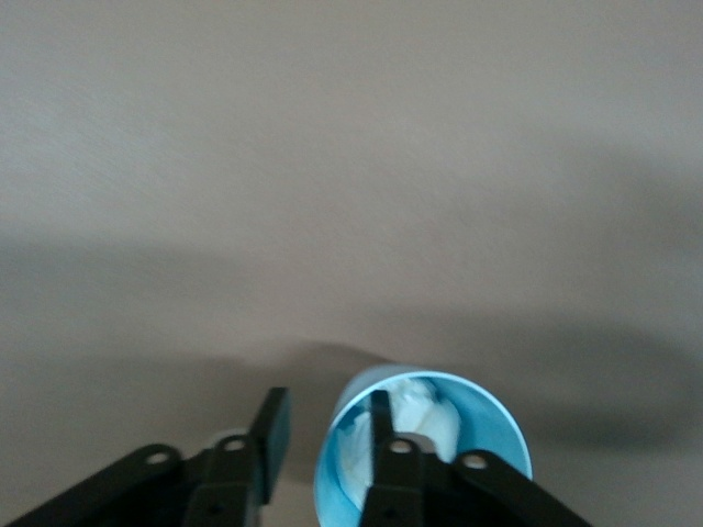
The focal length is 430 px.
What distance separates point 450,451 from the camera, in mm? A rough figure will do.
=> approx. 194 millimeters
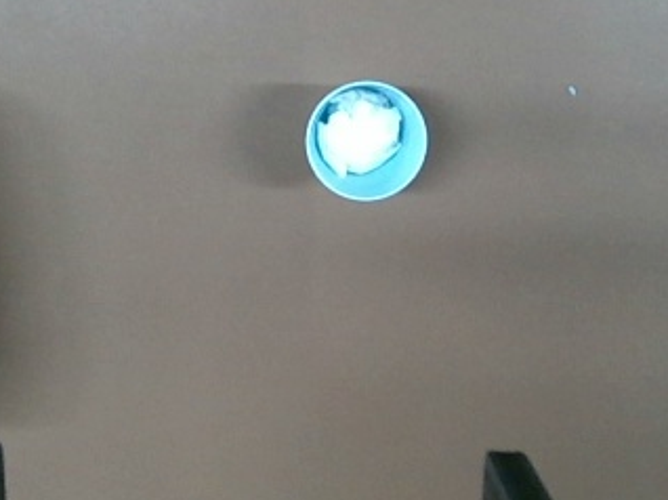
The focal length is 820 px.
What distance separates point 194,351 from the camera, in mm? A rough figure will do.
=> approx. 644 millimeters
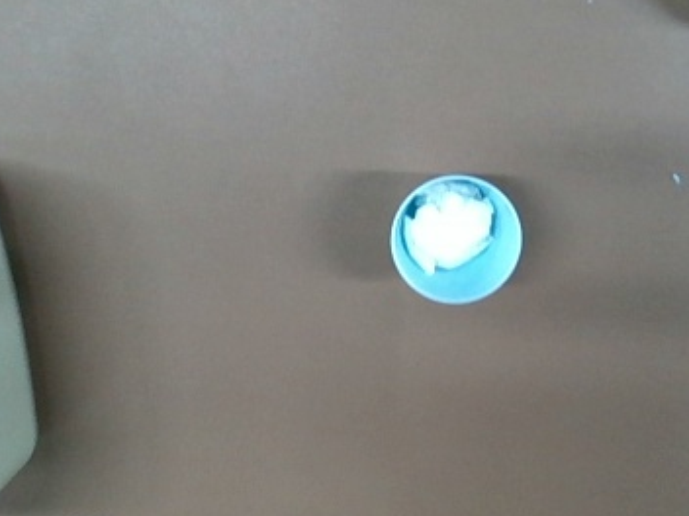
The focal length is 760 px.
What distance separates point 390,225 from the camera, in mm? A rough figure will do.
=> approx. 534 millimeters
